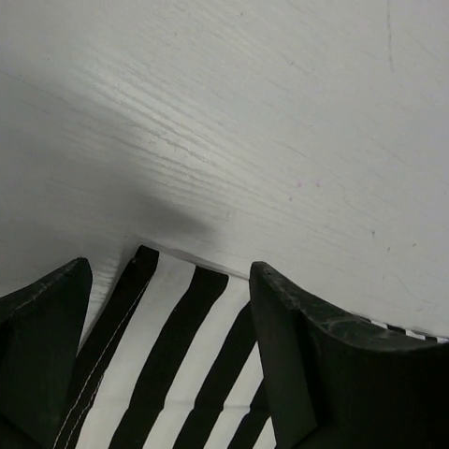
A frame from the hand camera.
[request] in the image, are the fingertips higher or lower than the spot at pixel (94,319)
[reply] higher
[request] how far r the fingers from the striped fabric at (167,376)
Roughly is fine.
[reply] ~0.07 meters
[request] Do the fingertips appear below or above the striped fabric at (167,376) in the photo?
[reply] above
